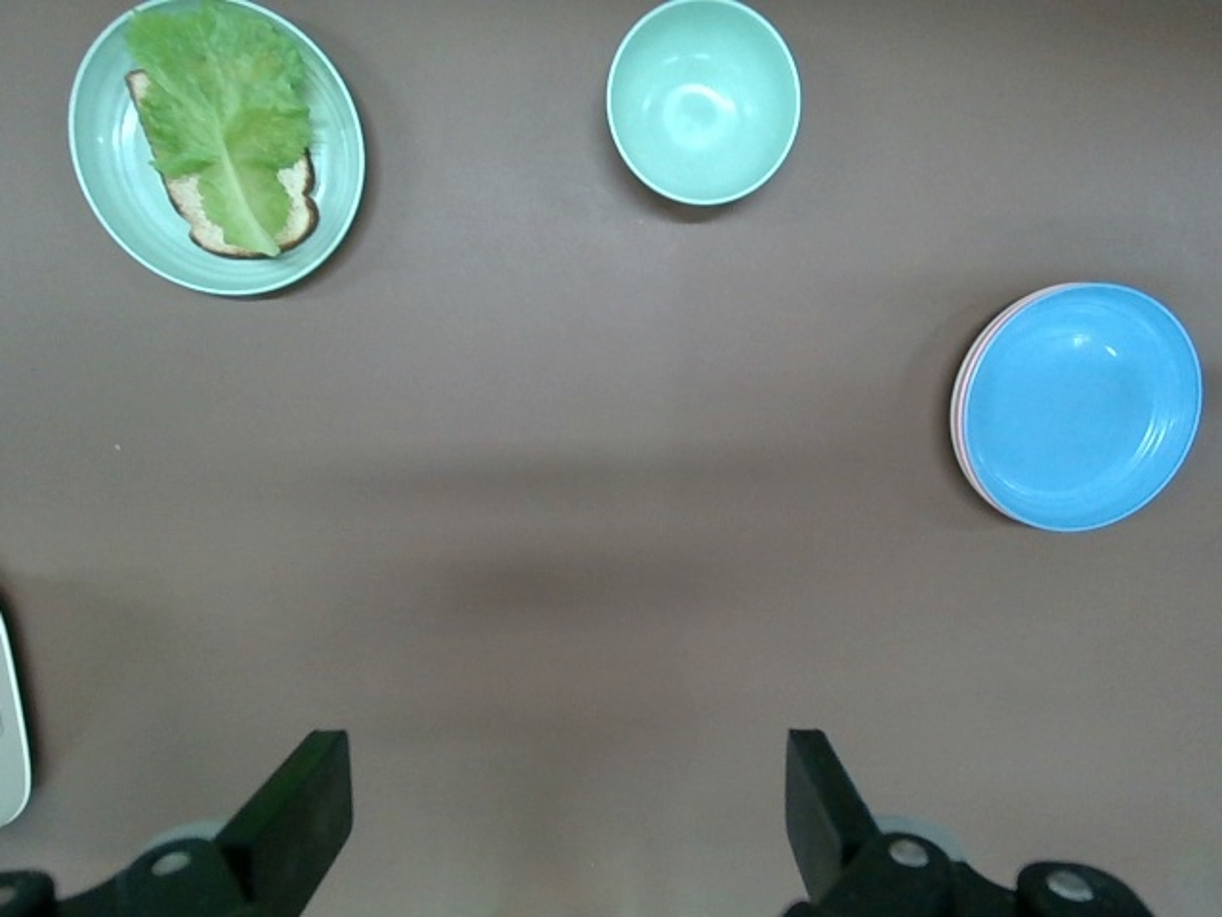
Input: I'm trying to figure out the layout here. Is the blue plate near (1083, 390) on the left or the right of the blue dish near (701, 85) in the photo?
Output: right
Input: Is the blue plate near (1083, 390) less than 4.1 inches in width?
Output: no
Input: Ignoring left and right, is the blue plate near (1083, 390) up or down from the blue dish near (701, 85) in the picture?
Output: down
